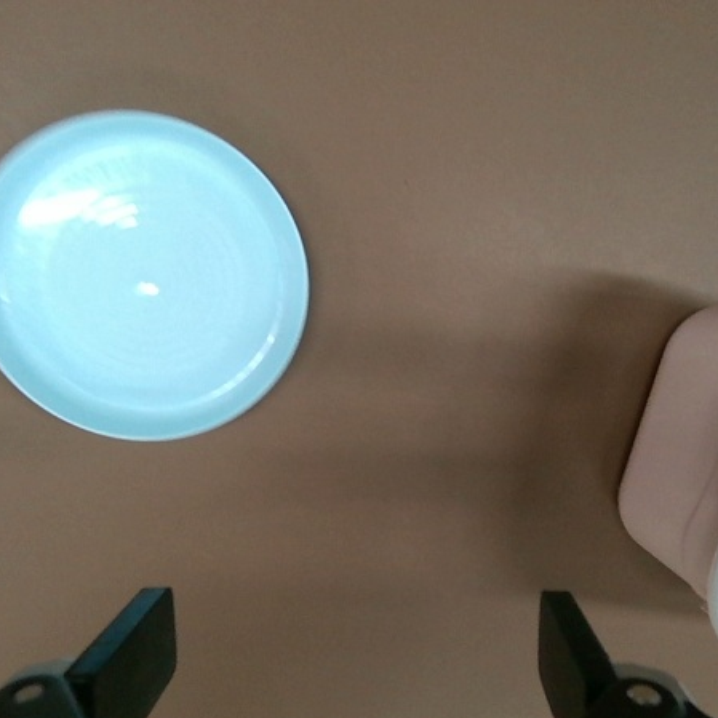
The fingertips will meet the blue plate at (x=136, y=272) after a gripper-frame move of 143 millimetres left, 114 millimetres up and 211 millimetres forward.
